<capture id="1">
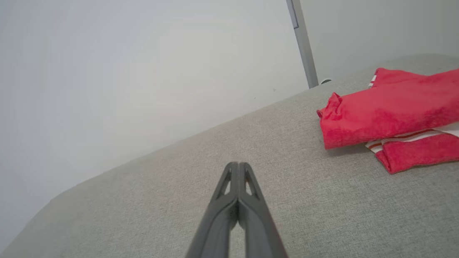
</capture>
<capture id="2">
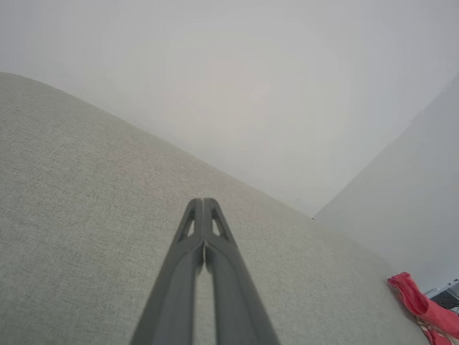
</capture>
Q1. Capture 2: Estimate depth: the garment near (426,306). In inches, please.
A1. 16.6

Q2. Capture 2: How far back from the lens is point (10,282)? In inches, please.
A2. 5.9

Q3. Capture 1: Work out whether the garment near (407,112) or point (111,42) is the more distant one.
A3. point (111,42)

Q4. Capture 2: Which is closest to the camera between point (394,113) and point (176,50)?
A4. point (176,50)

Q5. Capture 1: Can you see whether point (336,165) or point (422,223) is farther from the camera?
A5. point (336,165)

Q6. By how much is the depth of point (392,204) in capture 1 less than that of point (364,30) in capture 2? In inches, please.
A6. 14.6

